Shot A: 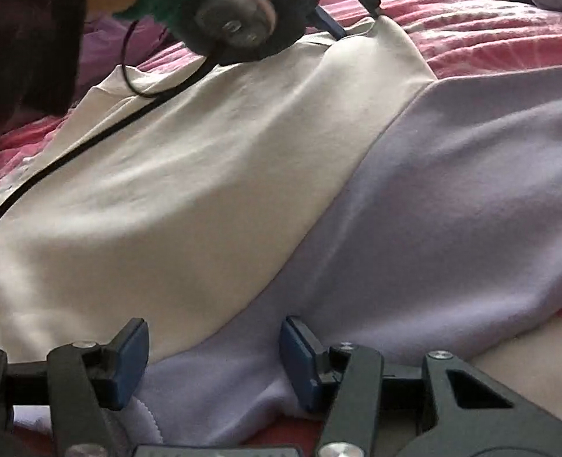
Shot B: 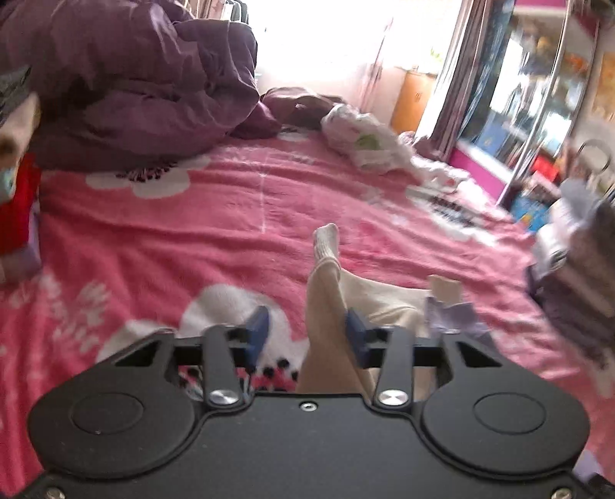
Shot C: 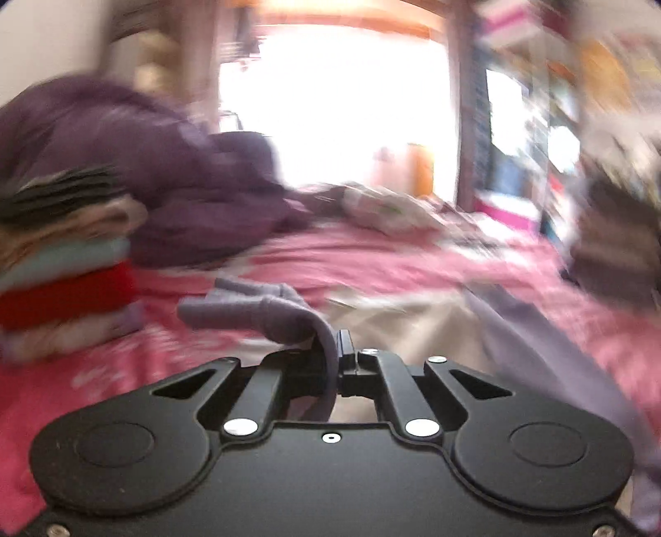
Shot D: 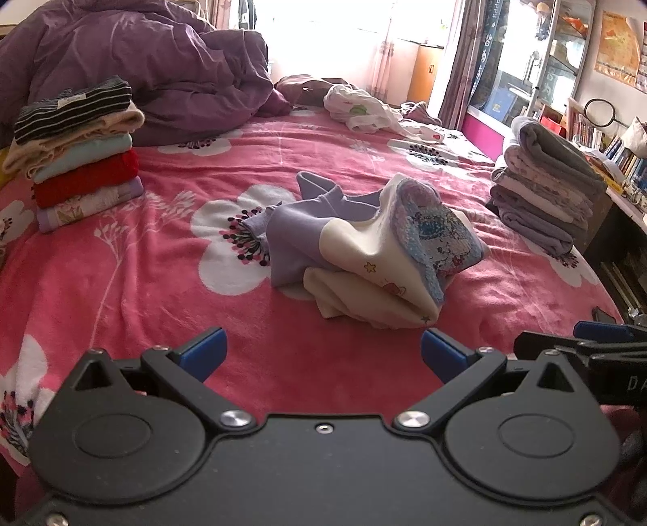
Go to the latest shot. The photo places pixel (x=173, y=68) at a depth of 54.7 centimetres.
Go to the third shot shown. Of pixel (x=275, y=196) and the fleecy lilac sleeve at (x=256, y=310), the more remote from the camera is pixel (x=275, y=196).
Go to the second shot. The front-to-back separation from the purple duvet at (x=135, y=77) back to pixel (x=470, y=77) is 122.1 centimetres.
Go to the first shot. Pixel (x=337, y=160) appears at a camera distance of 19.0 centimetres.
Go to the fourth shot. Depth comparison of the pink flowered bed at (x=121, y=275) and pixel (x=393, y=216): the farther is the pink flowered bed at (x=121, y=275).
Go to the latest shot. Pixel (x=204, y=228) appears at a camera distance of 39.9 centimetres.
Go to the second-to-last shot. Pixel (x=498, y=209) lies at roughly 191.9 centimetres from the camera.
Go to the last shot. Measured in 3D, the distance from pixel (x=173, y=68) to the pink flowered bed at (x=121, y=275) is 54.5 centimetres.
